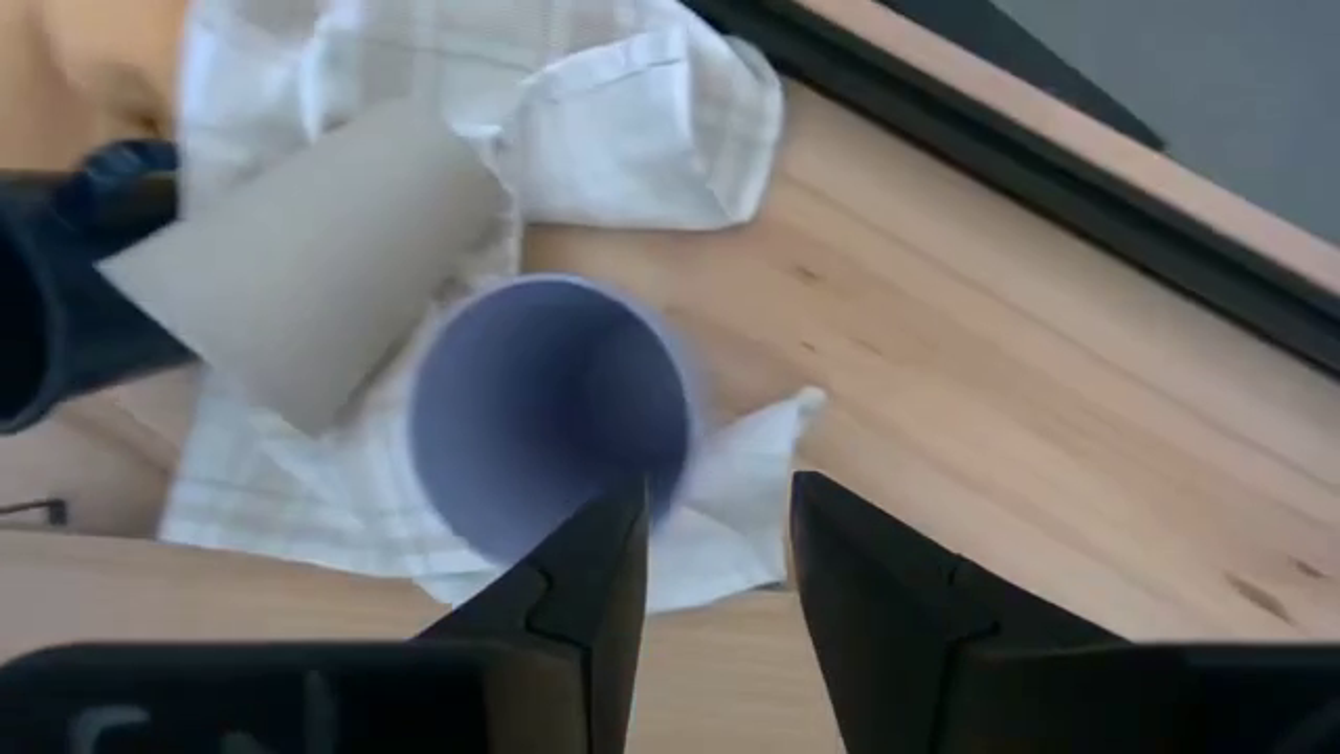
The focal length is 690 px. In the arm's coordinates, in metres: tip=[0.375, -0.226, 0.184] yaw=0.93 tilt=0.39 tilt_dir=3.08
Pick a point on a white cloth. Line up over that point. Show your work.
White cloth: pixel (616, 107)
Where the gripper would land: (783, 414)
Error right in the picture ≈ -0.065 m
Error up in the picture ≈ 0.122 m
Picture right, in the arm's axes = (cos(yaw), sin(yaw)) = (cos(0.93), sin(0.93)) = (0.598, 0.802)
Picture up, in the arm's axes = (-sin(yaw), cos(yaw)) = (-0.802, 0.598)
Move = error right · picture right + error up · picture up = -0.065 · (0.598, 0.802) + 0.122 · (-0.802, 0.598) = (-0.137, 0.021) m
New position = tip + move = (0.375, -0.226) + (-0.137, 0.021) = (0.238, -0.205) m
Length of the move = √((-0.137)² + 0.021²) = 0.139 m
Lined up already (within 0.02 m)? 0.139 ≥ 0.02, so no
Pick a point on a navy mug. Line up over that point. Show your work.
Navy mug: pixel (80, 342)
Where the gripper would land: (783, 414)
Error right in the picture ≈ -0.244 m
Error up in the picture ≈ 0.028 m
Picture right, in the arm's axes = (cos(yaw), sin(yaw)) = (cos(0.93), sin(0.93)) = (0.598, 0.802)
Picture up, in the arm's axes = (-sin(yaw), cos(yaw)) = (-0.802, 0.598)
Move = error right · picture right + error up · picture up = -0.244 · (0.598, 0.802) + 0.028 · (-0.802, 0.598) = (-0.168, -0.179) m
New position = tip + move = (0.375, -0.226) + (-0.168, -0.179) = (0.207, -0.405) m
Length of the move = √((-0.168)² + (-0.179)²) = 0.245 m
Lined up already (within 0.02 m)? 0.245 ≥ 0.02, so no
